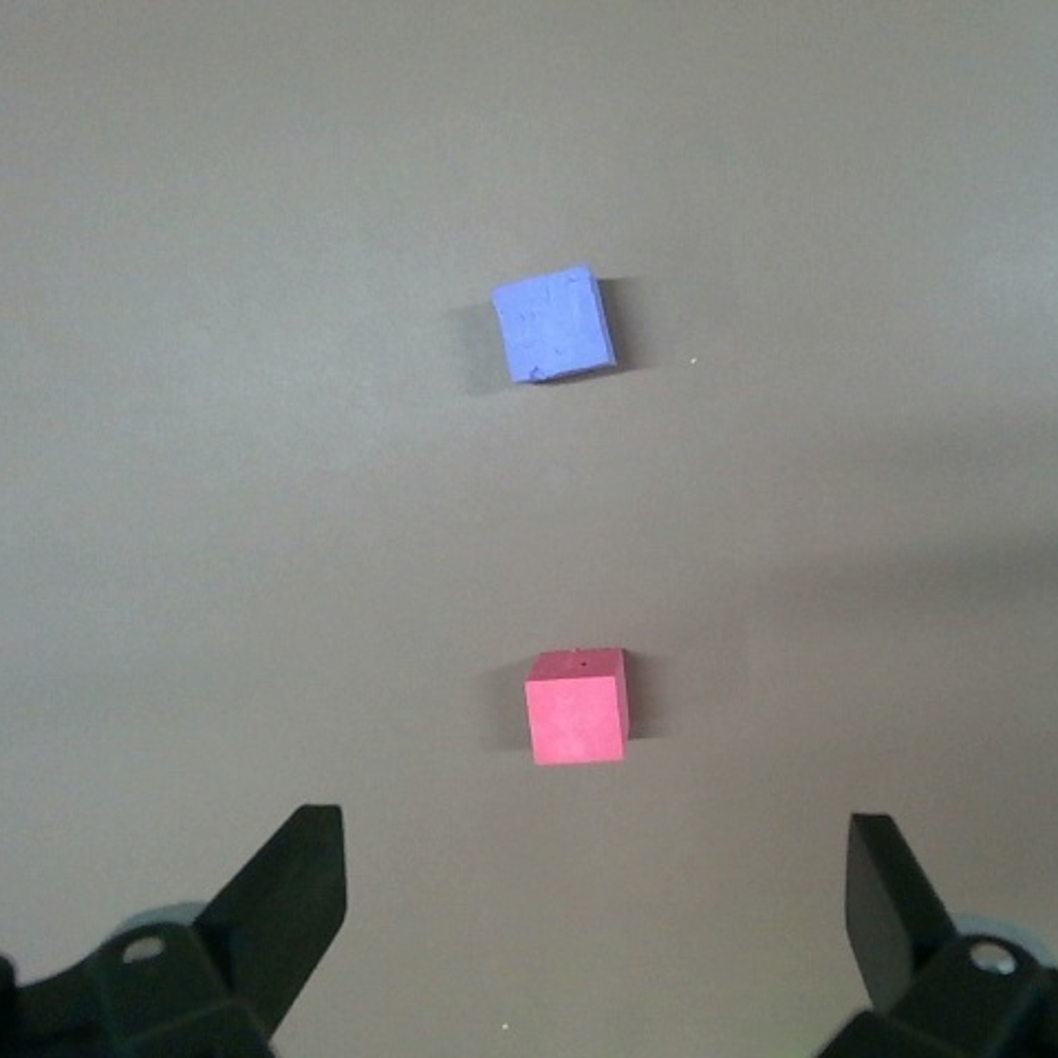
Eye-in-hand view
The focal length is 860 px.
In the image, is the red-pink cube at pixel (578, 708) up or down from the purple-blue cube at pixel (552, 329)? Down
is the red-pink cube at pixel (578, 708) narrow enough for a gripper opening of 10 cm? Yes
